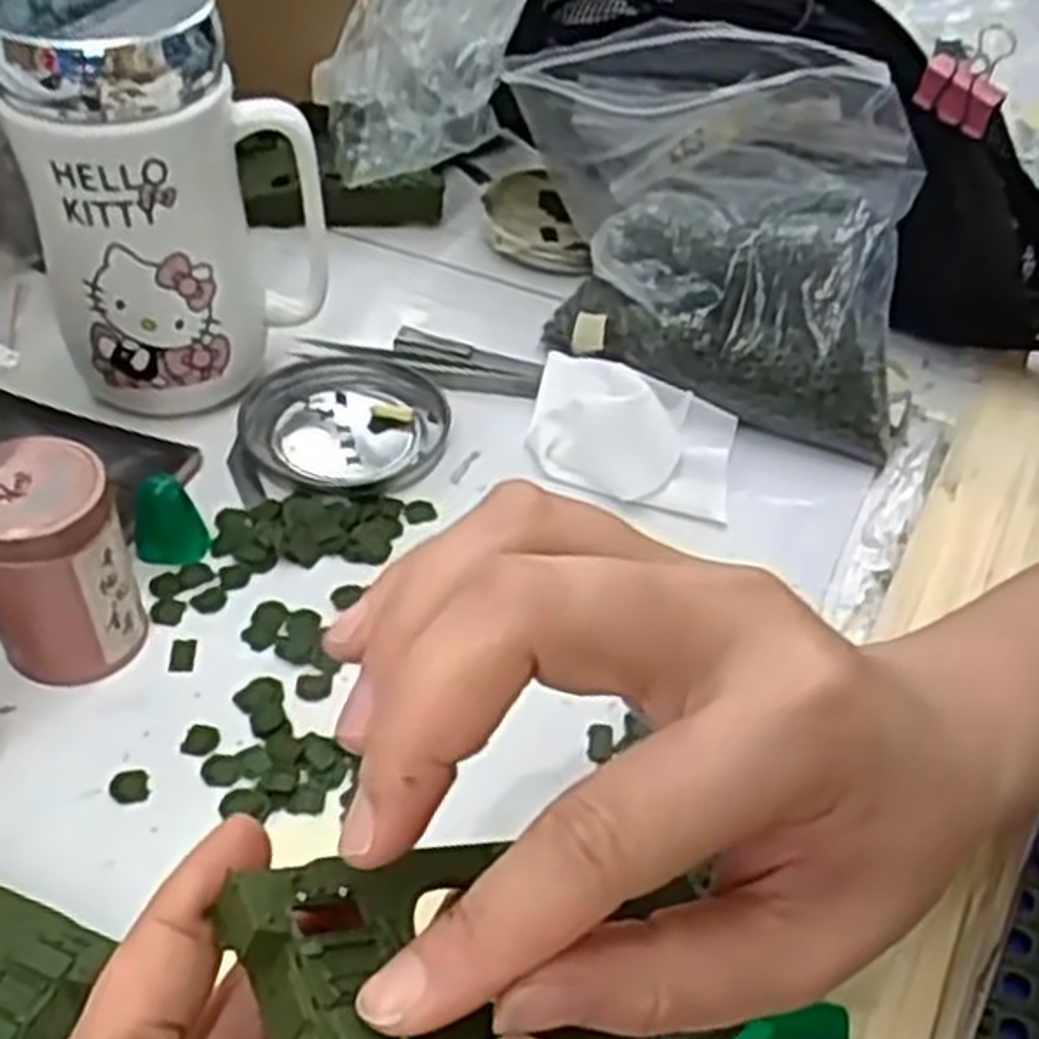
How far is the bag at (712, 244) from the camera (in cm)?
46.0
